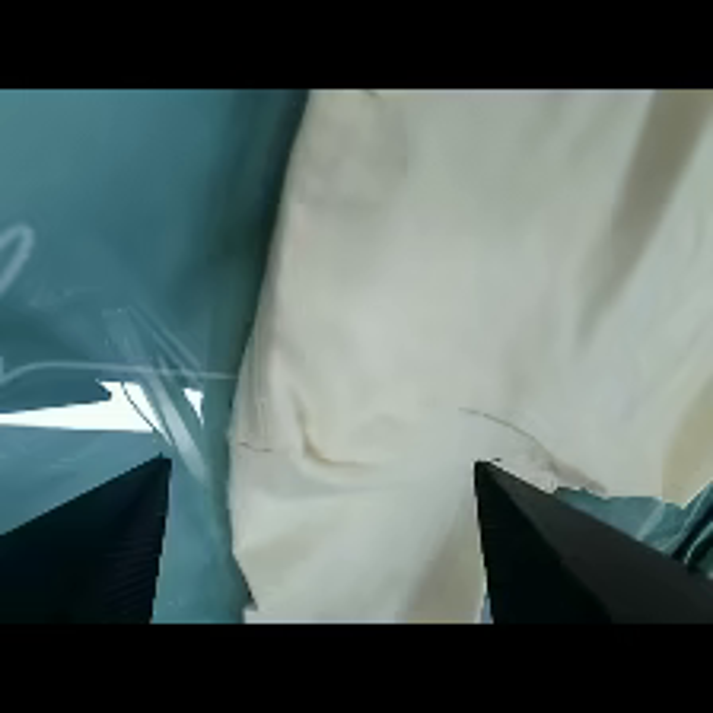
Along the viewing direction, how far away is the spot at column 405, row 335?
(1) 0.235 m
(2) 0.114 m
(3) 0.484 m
1
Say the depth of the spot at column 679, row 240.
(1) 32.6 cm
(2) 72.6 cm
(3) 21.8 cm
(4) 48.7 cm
1
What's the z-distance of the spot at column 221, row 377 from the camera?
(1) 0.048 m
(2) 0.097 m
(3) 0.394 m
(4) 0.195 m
4
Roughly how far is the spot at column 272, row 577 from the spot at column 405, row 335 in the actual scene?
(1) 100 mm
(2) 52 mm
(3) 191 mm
1
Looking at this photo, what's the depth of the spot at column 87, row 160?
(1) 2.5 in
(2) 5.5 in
2
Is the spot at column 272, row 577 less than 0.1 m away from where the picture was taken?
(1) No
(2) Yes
1
